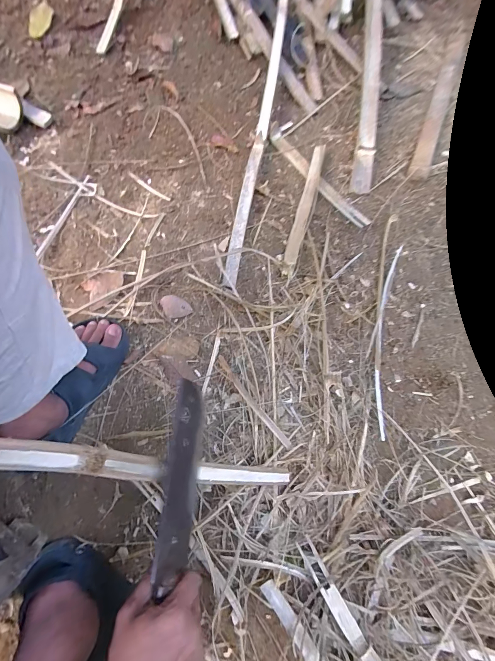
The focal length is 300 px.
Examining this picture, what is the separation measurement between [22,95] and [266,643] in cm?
126.8

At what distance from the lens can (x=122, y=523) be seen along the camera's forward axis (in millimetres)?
494

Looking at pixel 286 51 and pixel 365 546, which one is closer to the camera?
pixel 365 546

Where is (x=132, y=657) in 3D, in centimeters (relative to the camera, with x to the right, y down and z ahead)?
(-10.6, 29.9, 27.7)

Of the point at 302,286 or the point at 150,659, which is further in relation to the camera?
the point at 302,286

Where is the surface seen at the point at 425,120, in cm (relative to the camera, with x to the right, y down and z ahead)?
(43.3, -51.0, 73.7)

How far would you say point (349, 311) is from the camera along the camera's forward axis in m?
0.614

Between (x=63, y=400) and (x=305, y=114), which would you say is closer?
(x=63, y=400)

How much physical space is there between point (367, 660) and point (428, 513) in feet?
0.738

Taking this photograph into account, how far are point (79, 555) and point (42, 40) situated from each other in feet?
3.920

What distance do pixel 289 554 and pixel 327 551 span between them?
0.060 meters

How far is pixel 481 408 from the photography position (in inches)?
22.18

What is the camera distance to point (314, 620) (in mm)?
461

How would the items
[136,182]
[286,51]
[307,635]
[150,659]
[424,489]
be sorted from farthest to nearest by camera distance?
[286,51] → [136,182] → [424,489] → [307,635] → [150,659]

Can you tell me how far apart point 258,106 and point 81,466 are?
83.9 cm

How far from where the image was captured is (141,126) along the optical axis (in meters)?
0.753

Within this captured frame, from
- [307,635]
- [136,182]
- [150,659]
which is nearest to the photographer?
[150,659]

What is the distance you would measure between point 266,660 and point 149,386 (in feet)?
1.524

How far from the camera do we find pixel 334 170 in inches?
27.21

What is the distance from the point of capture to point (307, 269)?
635 millimetres

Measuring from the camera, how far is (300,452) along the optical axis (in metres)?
0.526

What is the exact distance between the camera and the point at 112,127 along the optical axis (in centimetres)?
73.2

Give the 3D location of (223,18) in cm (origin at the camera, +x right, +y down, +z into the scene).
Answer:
(-6.2, -81.5, 79.2)
